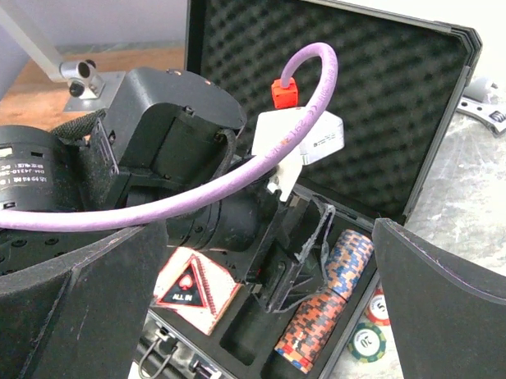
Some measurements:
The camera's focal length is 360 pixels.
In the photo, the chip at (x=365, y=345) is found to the right of the gripper.
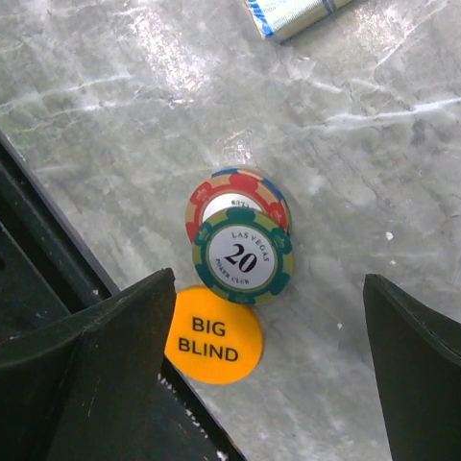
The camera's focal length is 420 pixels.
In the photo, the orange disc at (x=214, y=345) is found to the left of the gripper.
